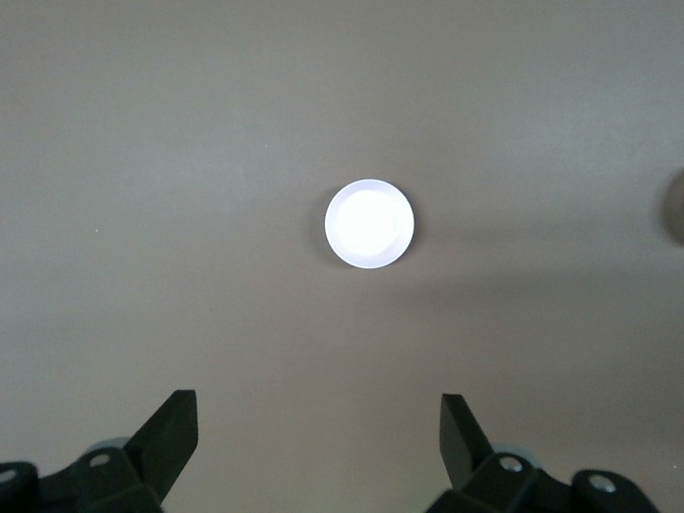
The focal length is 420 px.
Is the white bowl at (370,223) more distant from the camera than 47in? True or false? False.
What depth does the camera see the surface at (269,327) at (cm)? ~62.6cm.
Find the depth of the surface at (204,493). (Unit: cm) ~66.8cm.
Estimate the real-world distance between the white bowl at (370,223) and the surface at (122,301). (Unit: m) ~0.395m.
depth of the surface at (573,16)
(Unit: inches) ~21.7in.
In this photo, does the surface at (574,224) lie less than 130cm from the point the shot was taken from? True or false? True.
